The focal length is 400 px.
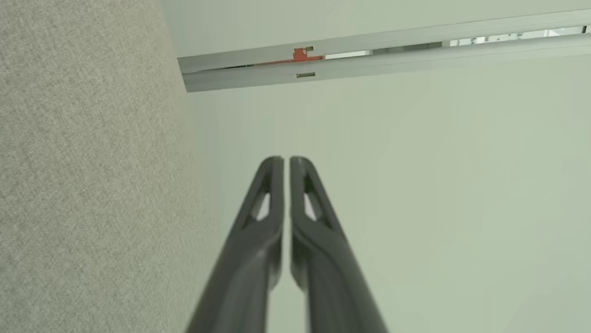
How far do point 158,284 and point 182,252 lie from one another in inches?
2.16

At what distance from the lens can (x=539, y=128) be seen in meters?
0.808

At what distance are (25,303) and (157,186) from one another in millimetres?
153

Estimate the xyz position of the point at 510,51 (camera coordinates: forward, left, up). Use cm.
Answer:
(72.6, -38.7, 20.7)

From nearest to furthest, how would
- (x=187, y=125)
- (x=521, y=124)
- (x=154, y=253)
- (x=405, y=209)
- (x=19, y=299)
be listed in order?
(x=19, y=299)
(x=154, y=253)
(x=187, y=125)
(x=521, y=124)
(x=405, y=209)

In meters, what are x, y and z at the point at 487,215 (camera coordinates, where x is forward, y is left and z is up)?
(0.928, -0.433, -0.110)

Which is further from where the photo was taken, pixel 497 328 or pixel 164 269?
pixel 497 328

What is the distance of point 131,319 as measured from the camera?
10.80 inches

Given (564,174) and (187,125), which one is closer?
(187,125)

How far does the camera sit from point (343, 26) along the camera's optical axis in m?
0.704

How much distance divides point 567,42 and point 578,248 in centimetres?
51.4

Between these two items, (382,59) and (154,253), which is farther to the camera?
(382,59)

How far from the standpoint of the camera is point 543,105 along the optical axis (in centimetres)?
78.3

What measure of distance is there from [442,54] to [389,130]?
6.82 inches

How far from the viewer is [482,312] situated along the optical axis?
1107mm

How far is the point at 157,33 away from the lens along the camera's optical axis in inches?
14.31

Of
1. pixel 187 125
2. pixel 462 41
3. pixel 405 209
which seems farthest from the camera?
pixel 405 209

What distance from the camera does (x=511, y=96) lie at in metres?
0.772

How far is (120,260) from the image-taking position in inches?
10.47

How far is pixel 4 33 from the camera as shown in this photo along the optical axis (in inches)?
7.07

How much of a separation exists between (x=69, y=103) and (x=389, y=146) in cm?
69.3

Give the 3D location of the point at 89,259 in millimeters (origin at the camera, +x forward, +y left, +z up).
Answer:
(233, 123, -56)

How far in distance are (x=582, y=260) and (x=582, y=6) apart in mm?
618
